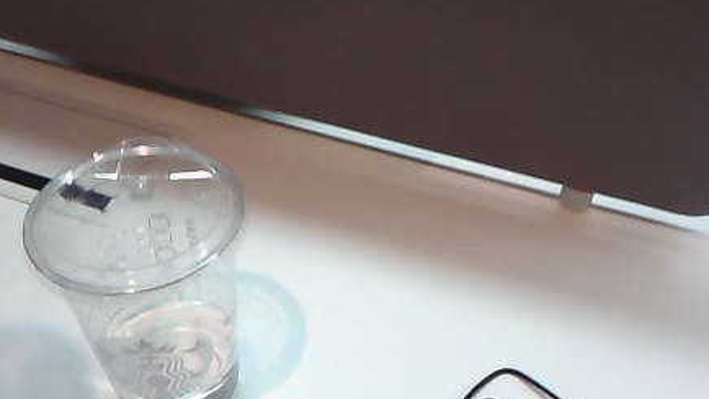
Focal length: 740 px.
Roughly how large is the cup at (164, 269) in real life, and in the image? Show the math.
Actual span ≈ 14.5 cm
Endpoints: (92, 155), (236, 382)
Span in pixels = √((236 − 92)² + (382 − 155)²) = 269 px
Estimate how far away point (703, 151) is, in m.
0.467
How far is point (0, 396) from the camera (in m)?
0.432
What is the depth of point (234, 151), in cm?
59.3
